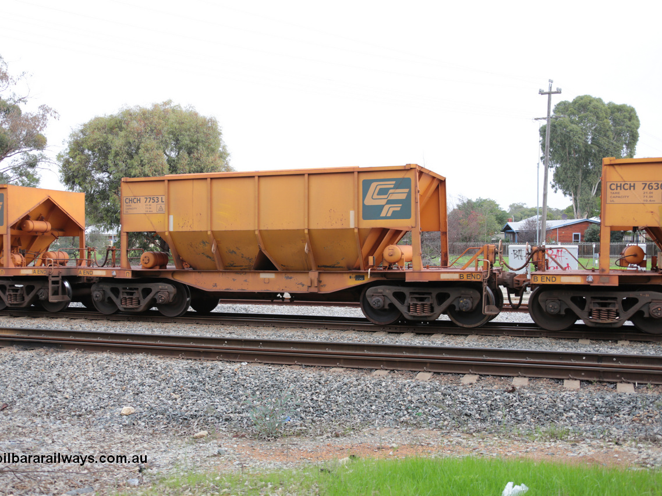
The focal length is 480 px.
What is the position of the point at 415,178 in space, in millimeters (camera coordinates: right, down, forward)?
(1707, -1414, 9779)

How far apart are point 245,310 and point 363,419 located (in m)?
8.44

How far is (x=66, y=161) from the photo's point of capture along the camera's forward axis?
90.7 ft

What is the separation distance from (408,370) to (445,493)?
359cm

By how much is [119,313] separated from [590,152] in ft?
218

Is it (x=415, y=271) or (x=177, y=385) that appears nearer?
(x=177, y=385)

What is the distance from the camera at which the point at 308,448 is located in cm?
483

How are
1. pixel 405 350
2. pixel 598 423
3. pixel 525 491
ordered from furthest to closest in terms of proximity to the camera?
pixel 405 350
pixel 598 423
pixel 525 491

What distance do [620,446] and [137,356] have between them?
6.75 meters

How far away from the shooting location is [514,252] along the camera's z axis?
16.9 m

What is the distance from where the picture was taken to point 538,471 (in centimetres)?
362

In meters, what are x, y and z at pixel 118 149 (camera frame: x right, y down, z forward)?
(-11.70, -5.45, 26.25)

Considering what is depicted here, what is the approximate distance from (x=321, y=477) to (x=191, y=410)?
2473mm

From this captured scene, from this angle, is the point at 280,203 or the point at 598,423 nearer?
the point at 598,423

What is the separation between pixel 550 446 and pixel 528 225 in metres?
53.0

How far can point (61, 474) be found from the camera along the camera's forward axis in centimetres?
399

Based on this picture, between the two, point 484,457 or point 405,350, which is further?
point 405,350

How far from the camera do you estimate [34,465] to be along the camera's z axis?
4.14 metres

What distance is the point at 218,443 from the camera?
4.96m

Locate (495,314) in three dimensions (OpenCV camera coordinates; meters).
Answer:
(3.17, 1.28, 9.35)

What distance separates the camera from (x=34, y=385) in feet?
21.4

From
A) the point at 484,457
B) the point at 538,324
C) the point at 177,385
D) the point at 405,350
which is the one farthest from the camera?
the point at 538,324

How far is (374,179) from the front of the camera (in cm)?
1002
